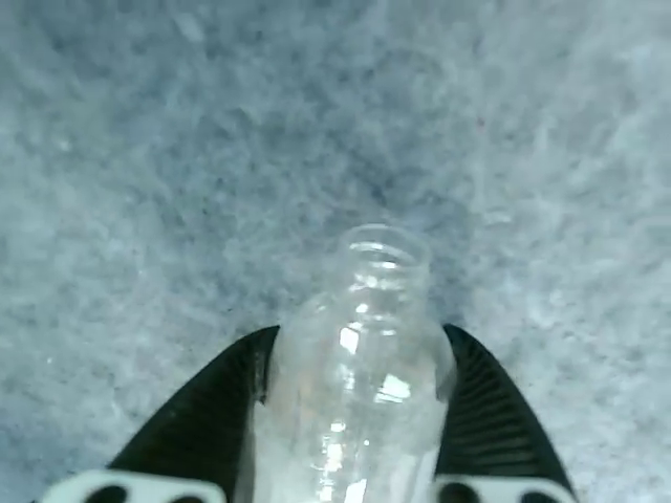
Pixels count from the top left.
| distance from the spot at [435, 388] to the spot at [421, 248] (inches) | 1.3 |
| camera depth of the open bottle (inches) | 4.2 |
